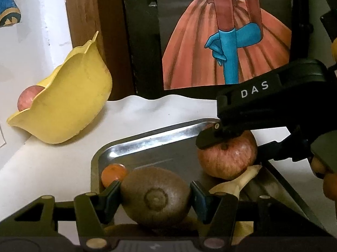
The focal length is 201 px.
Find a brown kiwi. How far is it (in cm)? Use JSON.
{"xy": [156, 200], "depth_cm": 12.0}
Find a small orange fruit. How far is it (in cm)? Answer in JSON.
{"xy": [114, 173], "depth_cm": 21.8}
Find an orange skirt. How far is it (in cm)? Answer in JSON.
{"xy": [195, 44], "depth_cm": 64.0}
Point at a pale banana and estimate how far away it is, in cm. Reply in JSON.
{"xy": [235, 184], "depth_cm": 16.5}
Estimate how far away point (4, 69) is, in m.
0.28
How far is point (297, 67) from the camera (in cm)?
9.2
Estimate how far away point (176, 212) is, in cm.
12.2
